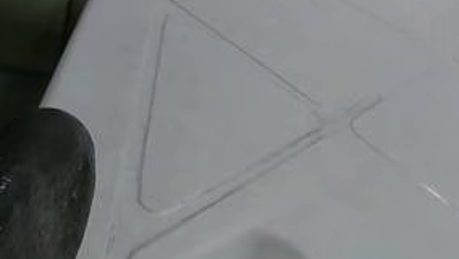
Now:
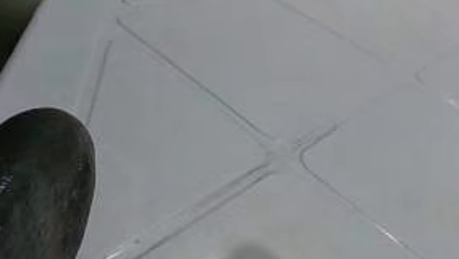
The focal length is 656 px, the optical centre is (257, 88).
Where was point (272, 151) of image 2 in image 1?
[323, 118]
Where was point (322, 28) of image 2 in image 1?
[360, 11]
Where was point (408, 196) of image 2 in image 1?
[451, 162]
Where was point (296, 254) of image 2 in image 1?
[353, 208]
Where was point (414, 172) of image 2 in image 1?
[456, 141]
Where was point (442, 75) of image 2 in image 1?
out of view
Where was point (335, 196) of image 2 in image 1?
[384, 159]
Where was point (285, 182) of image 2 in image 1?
[338, 144]
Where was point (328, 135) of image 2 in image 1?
[374, 106]
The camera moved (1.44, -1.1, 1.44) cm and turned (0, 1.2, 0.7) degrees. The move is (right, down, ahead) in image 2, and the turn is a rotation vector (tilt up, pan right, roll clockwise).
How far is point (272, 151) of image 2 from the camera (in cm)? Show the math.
Match in image 1: (323, 118)
Lens distortion: small
Without the rotation = (323, 118) rotated by (0, -1.2, -0.7) degrees = (310, 117)
Shift in x = 310 - 272 = 38 px
Pixels from centre = 310 - 257 = 53 px
Depth = (focal length * move right - pixels from centre * move ahead) / shift = (656 * 1.44 - 53 * 1.44) / 38 = (944.64 - 76.32) / 38 = 868.32 / 38 = 22.9 cm
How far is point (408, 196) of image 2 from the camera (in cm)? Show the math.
Match in image 1: (451, 162)
Lens distortion: small
Without the rotation = (451, 162) rotated by (0, -1.2, -0.7) degrees = (437, 159)
Shift in y = 159 - 196 = -37 px
Pixels from centre = 159 - 88 = 71 px
Depth = (focal length * move down - pixels from centre * move ahead) / shift = (656 * (-1.1) - 71 * 1.44) / (-37) = (-721.6 - 102.24) / (-37) = -823.84 / (-37) = 22.3 cm
